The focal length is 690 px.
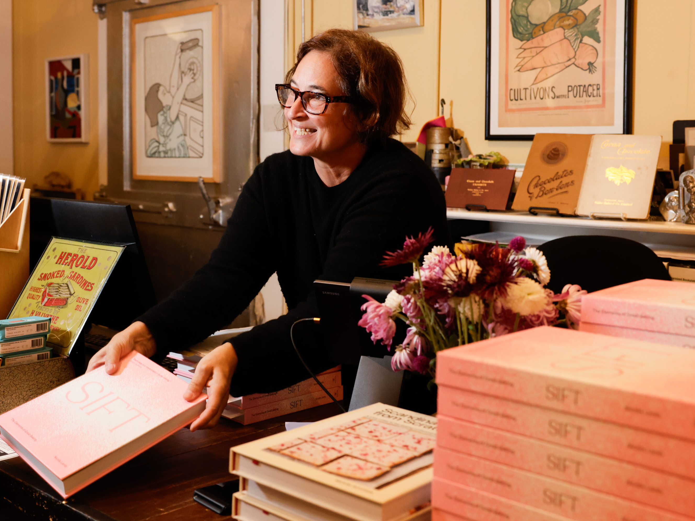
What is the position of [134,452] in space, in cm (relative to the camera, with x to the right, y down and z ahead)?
(-31, 28, 100)

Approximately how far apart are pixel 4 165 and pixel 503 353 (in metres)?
4.84

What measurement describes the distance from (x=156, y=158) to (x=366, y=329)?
11.1 ft

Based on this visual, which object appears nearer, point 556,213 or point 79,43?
point 556,213

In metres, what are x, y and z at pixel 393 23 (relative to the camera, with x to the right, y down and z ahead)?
(0.21, -1.11, 3.22)

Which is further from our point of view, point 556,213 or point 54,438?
point 556,213

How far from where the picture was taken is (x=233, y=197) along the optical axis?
146 inches

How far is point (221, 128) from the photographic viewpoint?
12.3 feet

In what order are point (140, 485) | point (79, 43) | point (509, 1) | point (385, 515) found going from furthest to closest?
1. point (79, 43)
2. point (509, 1)
3. point (140, 485)
4. point (385, 515)

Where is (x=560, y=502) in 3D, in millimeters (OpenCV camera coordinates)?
(181, 205, 588)

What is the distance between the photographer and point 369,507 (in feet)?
2.16

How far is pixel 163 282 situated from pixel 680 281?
9.60ft

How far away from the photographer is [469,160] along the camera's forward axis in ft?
9.32

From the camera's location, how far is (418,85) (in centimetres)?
318

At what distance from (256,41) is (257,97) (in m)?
0.29

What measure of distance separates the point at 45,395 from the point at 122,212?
2.00 feet

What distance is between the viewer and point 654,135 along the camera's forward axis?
8.28 ft

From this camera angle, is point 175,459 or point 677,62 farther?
point 677,62

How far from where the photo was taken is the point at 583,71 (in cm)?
271

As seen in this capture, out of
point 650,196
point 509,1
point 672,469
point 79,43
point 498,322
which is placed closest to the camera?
point 672,469

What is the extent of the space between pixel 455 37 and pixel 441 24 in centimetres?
10

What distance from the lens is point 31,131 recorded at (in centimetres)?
487

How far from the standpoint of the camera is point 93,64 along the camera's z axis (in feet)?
14.6
